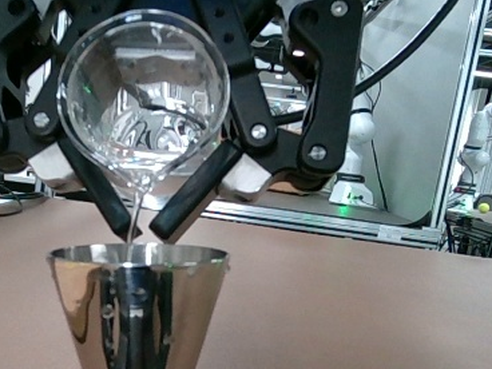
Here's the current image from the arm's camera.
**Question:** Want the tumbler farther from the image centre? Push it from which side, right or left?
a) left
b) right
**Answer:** b

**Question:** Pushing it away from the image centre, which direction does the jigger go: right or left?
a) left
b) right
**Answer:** a

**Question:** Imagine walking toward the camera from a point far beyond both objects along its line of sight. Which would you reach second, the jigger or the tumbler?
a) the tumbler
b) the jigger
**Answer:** b

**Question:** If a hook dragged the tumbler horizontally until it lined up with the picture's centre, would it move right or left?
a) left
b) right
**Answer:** b

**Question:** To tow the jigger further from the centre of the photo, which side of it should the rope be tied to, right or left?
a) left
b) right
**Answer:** a

